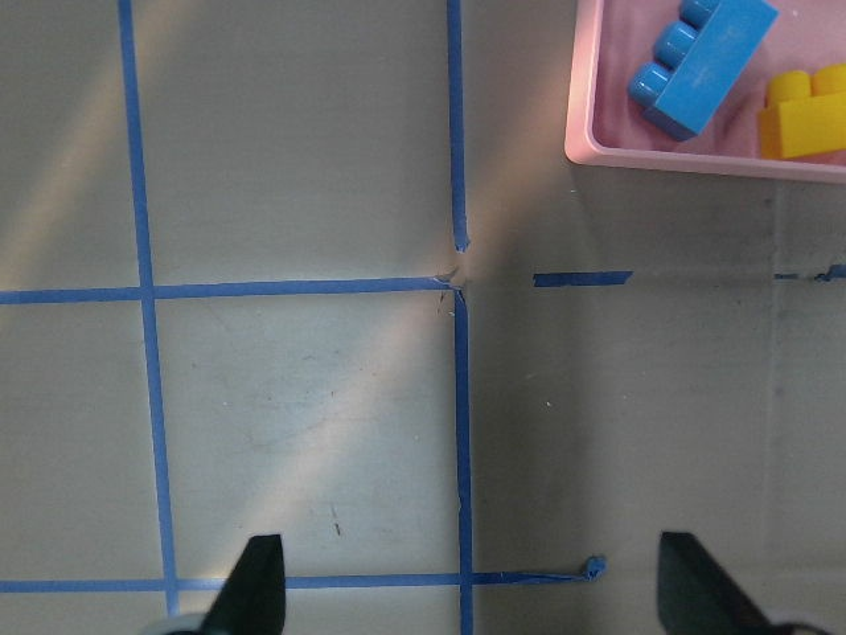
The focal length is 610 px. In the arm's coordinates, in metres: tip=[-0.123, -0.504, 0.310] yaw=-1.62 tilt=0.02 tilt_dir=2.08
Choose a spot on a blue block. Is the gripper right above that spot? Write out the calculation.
Blue block: pixel (703, 52)
Going straight down, the gripper lands at: (449, 346)
Gap right in the image ≈ 0.172 m
Gap up in the image ≈ 0.206 m
Image right, in the arm's axes = (cos(yaw), sin(yaw)) = (cos(-1.62), sin(-1.62)) = (-0.049, -0.999)
Image up, in the arm's axes = (-sin(yaw), cos(yaw)) = (0.999, -0.049)
Move = gap right * image right + gap up * image up = 0.172 * (-0.049, -0.999) + 0.206 * (0.999, -0.049) = (0.197, -0.182) m
Target = tip + move = (-0.123, -0.504) + (0.197, -0.182) = (0.074, -0.686) m
Length of the move = sqrt(0.197^2 + (-0.182)^2) = 0.268 m
Lined up (within 0.02 m)? 0.268 >= 0.02, so no
